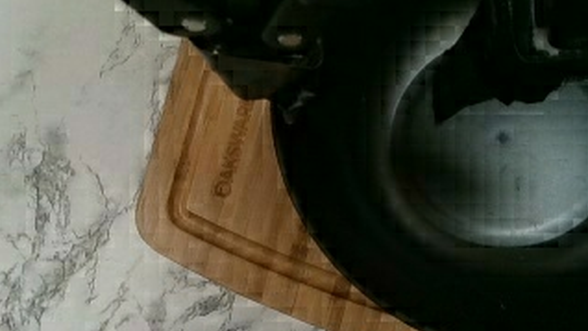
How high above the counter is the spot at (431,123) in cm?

approx. 2.7 centimeters

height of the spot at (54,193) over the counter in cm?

approx. 0.0 centimeters

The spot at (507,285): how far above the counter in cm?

approx. 4.2 centimeters

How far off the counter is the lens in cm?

approx. 26.8 centimeters

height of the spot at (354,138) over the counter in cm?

approx. 4.1 centimeters

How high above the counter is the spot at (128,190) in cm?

approx. 0.0 centimeters

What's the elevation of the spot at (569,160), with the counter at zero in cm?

approx. 2.1 centimeters

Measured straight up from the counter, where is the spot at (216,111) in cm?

approx. 1.9 centimeters

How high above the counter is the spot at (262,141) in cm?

approx. 1.9 centimeters

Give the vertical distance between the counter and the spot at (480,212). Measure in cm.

approx. 2.4 centimeters

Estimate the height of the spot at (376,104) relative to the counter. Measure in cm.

approx. 3.8 centimeters

